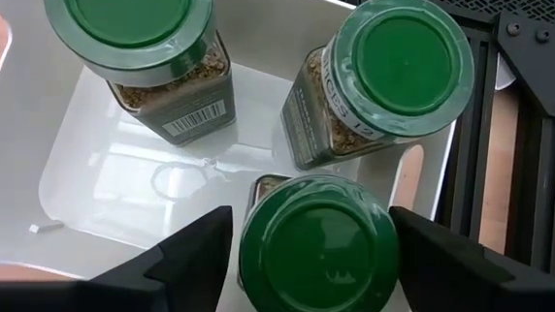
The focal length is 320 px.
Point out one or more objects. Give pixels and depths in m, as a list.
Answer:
- green-lidded jar (319, 251): 0.082 m

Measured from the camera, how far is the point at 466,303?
0.213 feet

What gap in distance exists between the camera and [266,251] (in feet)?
0.266

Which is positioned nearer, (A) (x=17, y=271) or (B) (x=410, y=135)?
(B) (x=410, y=135)

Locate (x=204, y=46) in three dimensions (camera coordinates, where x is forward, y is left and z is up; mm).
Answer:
(91, 21, 32)

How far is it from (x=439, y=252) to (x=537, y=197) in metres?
0.170

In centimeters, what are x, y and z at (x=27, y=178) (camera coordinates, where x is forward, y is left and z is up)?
(16.9, 13.5, -1.2)

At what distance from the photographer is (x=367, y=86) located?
0.291ft

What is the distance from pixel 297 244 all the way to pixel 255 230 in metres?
0.012

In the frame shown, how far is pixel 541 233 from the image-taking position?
188 millimetres

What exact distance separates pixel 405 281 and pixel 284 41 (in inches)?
4.74

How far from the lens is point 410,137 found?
0.298ft

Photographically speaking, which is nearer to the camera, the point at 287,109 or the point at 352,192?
the point at 352,192

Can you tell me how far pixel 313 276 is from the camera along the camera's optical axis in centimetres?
8.1

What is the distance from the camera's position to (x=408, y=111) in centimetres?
8.9

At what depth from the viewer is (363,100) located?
90 millimetres

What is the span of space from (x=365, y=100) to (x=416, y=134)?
0.018m

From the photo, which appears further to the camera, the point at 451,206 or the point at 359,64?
the point at 451,206
